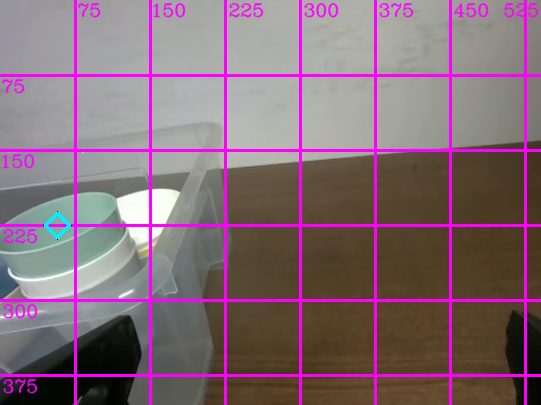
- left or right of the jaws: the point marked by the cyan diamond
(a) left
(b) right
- a
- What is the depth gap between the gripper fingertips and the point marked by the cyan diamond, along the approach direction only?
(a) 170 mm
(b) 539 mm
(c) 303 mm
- a
